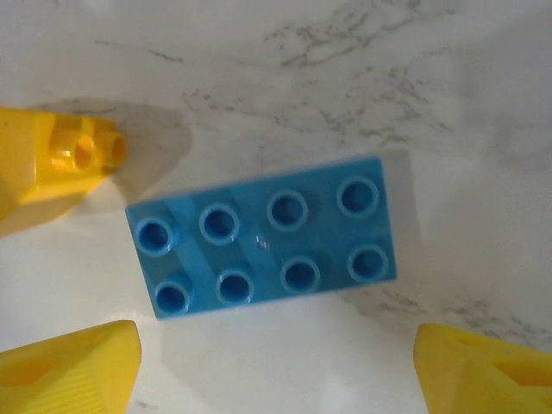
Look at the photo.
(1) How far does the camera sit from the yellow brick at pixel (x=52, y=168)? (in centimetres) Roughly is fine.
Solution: 7 cm
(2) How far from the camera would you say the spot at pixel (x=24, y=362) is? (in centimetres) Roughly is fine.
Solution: 7 cm
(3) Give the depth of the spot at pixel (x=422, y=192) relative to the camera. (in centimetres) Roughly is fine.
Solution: 10 cm
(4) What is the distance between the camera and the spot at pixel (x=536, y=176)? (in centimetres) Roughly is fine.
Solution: 10 cm
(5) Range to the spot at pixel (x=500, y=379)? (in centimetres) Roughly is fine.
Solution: 6 cm
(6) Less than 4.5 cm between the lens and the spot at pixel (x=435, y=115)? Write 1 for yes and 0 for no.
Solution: 0
